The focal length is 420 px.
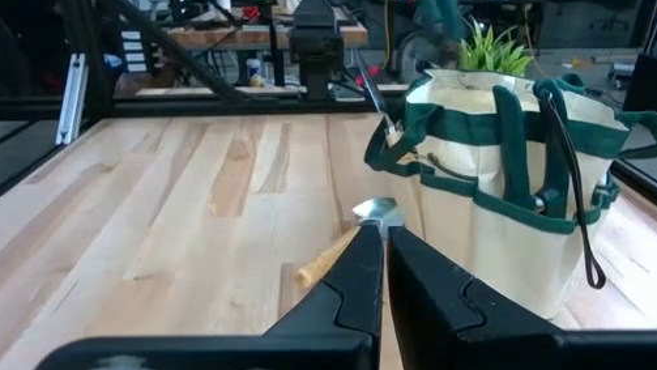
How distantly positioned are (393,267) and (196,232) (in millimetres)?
354

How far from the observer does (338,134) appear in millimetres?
644

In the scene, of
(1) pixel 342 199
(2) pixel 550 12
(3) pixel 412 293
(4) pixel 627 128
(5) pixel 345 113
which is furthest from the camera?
(2) pixel 550 12

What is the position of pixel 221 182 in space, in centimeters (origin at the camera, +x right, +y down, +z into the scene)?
(-12.6, -0.3, 50.8)

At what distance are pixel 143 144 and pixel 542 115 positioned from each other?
1.759 feet

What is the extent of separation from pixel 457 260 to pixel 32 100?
76.8 cm

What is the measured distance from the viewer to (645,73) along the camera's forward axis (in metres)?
2.909

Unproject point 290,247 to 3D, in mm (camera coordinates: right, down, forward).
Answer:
(-34, 57, 393)

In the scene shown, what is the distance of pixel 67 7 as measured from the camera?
0.635 m

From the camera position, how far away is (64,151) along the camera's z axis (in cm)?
59.7

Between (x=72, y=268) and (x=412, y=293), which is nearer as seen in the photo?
(x=412, y=293)

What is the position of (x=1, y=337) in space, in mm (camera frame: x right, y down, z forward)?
(-225, 106, 305)

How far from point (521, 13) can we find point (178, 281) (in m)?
4.725

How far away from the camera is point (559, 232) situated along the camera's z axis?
245mm

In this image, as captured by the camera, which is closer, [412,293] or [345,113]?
[412,293]

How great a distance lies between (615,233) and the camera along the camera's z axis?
40.0 centimetres

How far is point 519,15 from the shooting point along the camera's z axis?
4192 mm

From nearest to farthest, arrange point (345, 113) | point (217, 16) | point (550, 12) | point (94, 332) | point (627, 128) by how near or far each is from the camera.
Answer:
point (627, 128) → point (94, 332) → point (345, 113) → point (217, 16) → point (550, 12)

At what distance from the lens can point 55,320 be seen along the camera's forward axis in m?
0.317

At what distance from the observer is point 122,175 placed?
0.525 metres

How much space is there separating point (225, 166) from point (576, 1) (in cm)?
515.5

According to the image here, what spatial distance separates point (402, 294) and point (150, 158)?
1.780 feet

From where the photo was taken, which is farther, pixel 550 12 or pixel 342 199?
pixel 550 12
